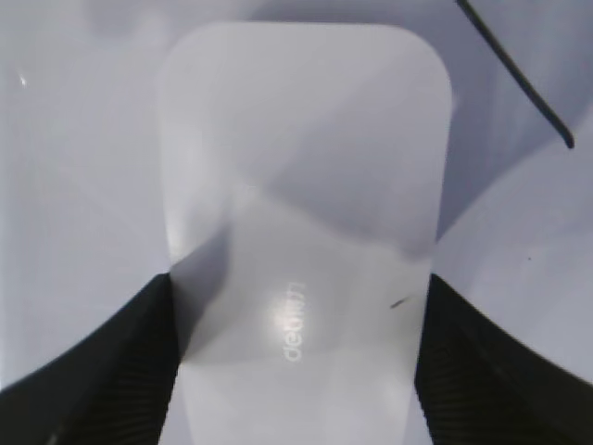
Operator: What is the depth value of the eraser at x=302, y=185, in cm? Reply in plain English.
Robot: From where the picture was taken, the eraser at x=302, y=185 is about 9.5 cm away.
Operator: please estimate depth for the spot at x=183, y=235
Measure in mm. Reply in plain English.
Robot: The spot at x=183, y=235 has a depth from the camera of 103 mm.
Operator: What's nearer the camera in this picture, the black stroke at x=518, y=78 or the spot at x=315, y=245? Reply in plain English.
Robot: Comparing the black stroke at x=518, y=78 with the spot at x=315, y=245, the nearer to the camera is the spot at x=315, y=245.
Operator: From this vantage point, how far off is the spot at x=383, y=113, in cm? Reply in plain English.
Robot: The spot at x=383, y=113 has a depth from the camera of 8.9 cm.
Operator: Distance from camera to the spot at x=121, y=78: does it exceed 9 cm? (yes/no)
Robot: yes
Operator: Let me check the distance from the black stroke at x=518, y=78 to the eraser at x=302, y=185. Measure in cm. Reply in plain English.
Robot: The real-world distance between the black stroke at x=518, y=78 and the eraser at x=302, y=185 is approximately 6.8 cm.
